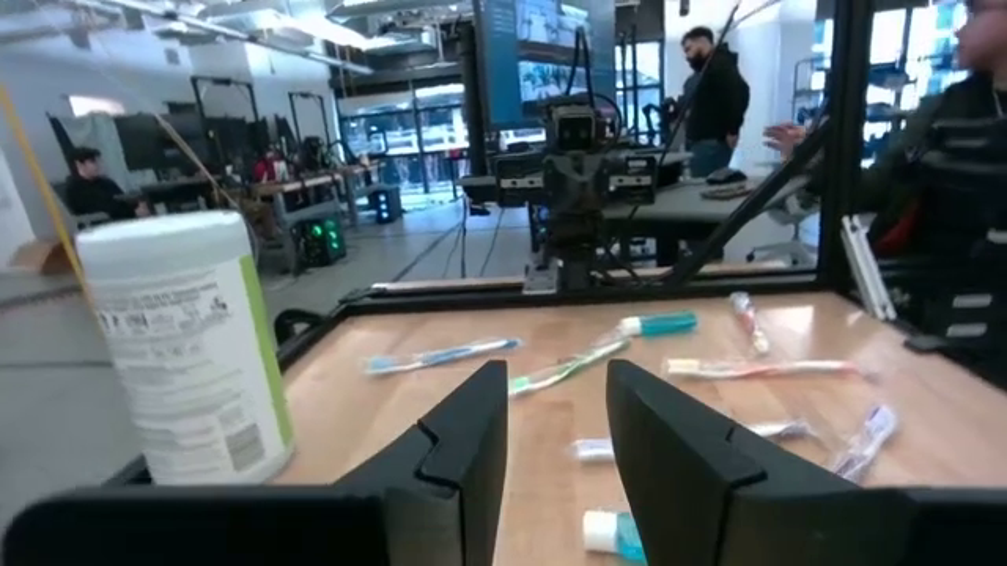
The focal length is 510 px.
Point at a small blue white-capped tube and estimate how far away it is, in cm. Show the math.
Position in the image: (658, 324)
Edge pixels: (619, 329), (695, 321)
Apparent size = √((695 − 619)² + (329 − 321)²) = 76 px
Real size ≈ 9.5 cm
Depth = focal length × real size / apparent size = 510 × 9.5 / 76 = 63.8 cm
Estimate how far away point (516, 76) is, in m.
1.244
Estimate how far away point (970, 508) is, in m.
0.035
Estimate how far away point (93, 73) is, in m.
4.588
